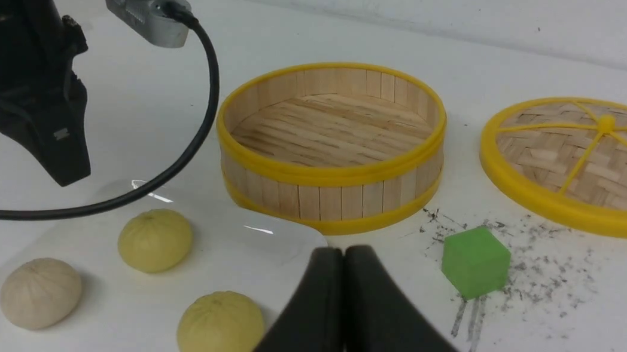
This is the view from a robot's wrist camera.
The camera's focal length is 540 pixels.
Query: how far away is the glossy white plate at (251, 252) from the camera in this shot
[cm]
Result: 44.5 cm.
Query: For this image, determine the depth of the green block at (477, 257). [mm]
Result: 393 mm.
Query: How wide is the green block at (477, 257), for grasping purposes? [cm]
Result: 5.3 cm.
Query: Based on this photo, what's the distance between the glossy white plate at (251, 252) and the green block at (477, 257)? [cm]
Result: 17.8 cm.
